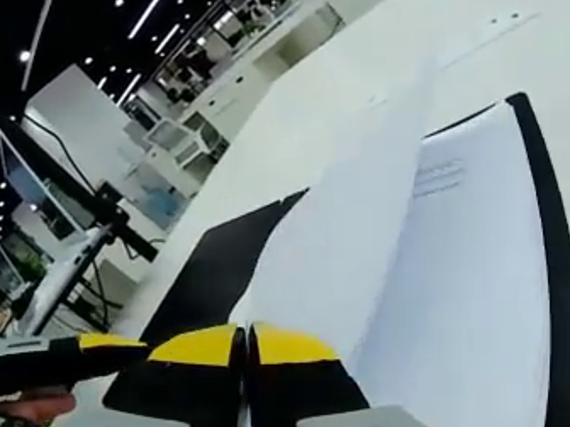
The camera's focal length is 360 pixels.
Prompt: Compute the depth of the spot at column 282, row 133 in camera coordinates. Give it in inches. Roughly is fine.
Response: 26 in

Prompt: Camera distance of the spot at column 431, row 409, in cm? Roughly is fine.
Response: 14 cm

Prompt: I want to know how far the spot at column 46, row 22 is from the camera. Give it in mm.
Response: 2844 mm

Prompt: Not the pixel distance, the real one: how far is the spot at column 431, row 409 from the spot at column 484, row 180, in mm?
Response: 150 mm

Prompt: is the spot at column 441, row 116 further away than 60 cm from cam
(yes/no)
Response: no

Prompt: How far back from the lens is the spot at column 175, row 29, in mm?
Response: 5165 mm

